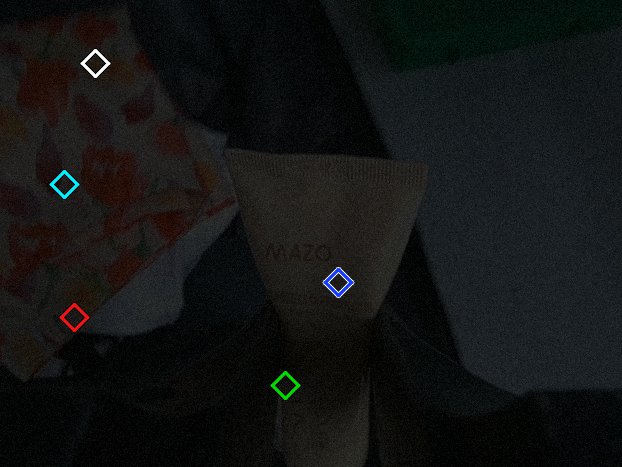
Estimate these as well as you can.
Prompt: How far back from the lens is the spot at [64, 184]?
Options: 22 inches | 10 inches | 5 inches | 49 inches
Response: 10 inches

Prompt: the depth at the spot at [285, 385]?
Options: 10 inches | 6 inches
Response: 6 inches

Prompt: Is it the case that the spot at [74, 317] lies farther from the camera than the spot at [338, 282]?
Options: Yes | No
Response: Yes

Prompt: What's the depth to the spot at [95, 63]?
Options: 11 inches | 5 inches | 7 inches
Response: 11 inches

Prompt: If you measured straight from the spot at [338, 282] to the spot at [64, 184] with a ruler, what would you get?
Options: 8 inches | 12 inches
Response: 8 inches

